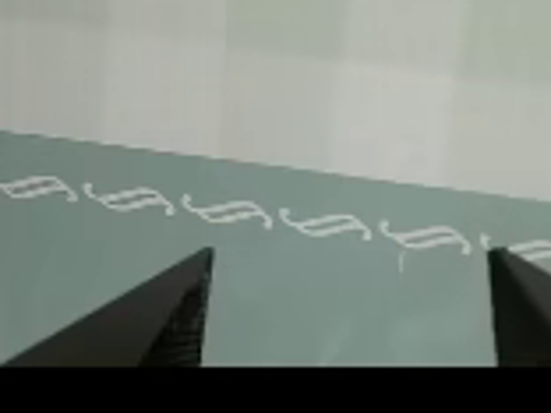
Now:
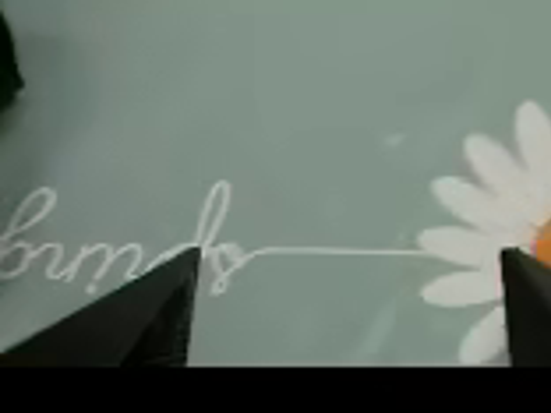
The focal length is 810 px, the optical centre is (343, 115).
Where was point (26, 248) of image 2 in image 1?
out of view
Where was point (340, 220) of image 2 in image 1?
out of view
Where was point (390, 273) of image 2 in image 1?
out of view
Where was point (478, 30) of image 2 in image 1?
hidden
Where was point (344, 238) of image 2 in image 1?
out of view
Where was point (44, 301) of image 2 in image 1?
out of view
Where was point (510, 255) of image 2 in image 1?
on the gripper
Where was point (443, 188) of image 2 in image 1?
out of view
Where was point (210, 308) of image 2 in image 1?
out of view
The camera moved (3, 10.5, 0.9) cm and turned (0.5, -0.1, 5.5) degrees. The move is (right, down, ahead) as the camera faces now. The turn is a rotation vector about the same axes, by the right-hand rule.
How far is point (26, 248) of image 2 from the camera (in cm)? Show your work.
In image 1: out of view, so can't triangulate
Depth by eye ≈ 30.7 cm
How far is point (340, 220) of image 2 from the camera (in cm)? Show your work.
In image 1: out of view, so can't triangulate
Depth by eye ≈ 30.1 cm
